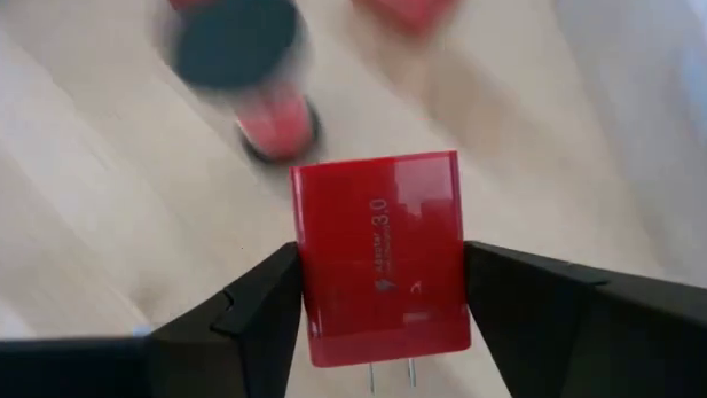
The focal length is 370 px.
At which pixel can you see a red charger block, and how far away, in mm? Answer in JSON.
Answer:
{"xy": [376, 240], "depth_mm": 98}

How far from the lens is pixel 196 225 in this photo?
0.681 ft

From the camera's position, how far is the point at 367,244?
9.8 cm

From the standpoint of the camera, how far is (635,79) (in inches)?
8.85

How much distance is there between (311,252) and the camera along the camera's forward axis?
0.321ft

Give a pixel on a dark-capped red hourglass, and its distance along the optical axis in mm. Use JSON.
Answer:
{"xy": [256, 71], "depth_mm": 118}

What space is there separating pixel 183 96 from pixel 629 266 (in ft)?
0.895

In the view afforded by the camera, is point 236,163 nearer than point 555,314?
No

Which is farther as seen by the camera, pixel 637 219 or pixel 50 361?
pixel 637 219

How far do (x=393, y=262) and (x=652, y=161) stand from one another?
204 millimetres

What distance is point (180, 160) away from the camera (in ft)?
0.703

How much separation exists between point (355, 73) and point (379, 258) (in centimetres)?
15.6

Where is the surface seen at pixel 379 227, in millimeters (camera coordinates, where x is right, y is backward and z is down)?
(7, -97, 7)

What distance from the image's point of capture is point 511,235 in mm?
207

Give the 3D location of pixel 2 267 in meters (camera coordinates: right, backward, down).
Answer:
(-0.193, -0.202, 0.038)

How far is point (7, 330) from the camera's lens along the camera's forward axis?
0.196 meters

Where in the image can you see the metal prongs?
(411, 372)

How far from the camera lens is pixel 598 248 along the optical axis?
0.206 meters

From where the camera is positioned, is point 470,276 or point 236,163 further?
point 236,163

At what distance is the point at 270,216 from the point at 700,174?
24.7 cm
